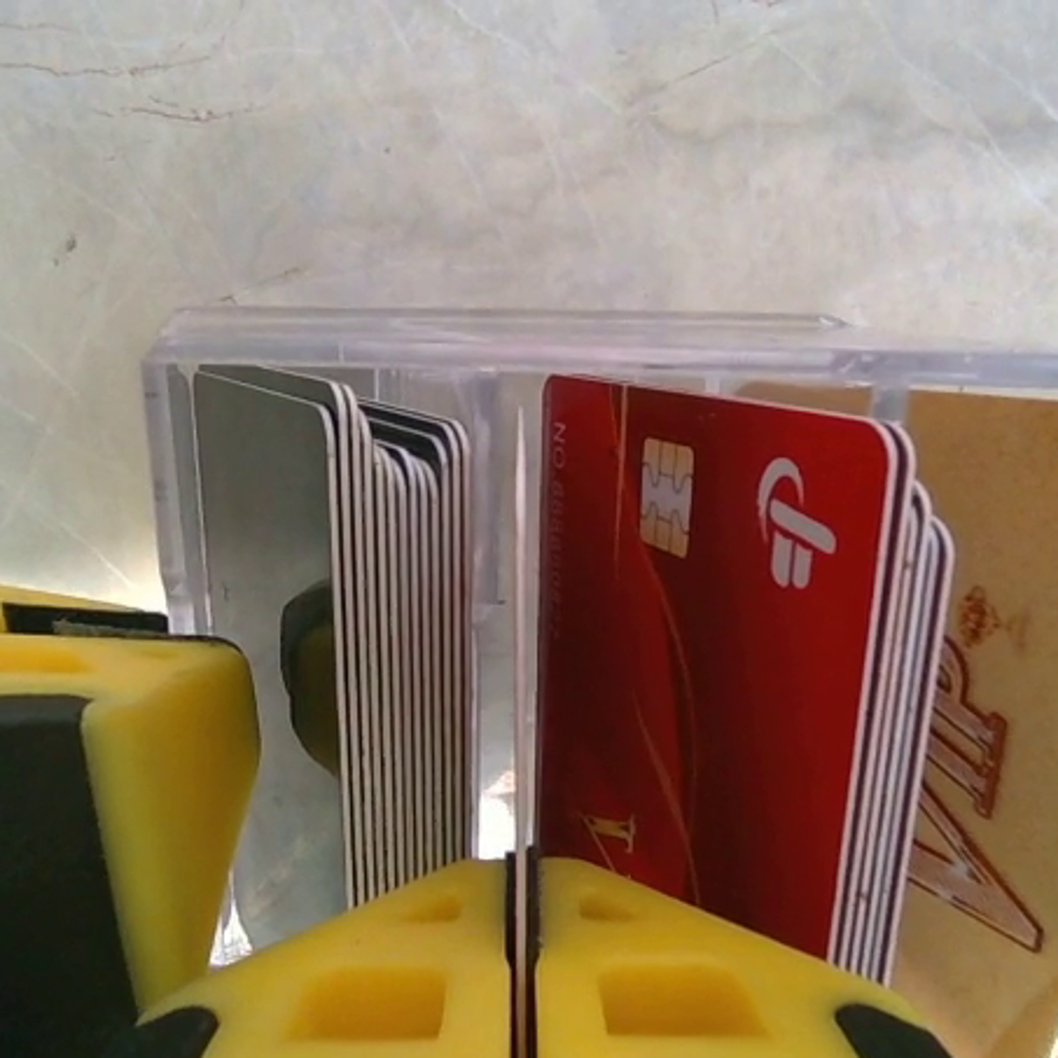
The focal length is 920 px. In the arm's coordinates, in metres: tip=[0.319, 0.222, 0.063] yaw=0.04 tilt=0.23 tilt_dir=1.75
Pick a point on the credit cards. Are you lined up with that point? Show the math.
Credit cards: at (706, 678)
Where the gripper would land: (525, 844)
Offset right in the picture: about 0.017 m
Offset up in the picture: about 0.026 m
Picture right, in the arm's axes = (cos(yaw), sin(yaw)) = (cos(0.04), sin(0.04)) = (0.999, 0.040)
Picture up, in the arm's axes = (-sin(yaw), cos(yaw)) = (-0.040, 0.999)
Move = offset right * picture right + offset up * picture up = 0.017 * (0.999, 0.040) + 0.026 * (-0.040, 0.999) = (0.016, 0.027) m
Goal = tip + move = (0.319, 0.222) + (0.016, 0.027) = (0.335, 0.249) m
Distance to move = sqrt(0.016^2 + 0.027^2) = 0.031 m
Lined up (within 0.02 m)? 0.031 >= 0.02, so no
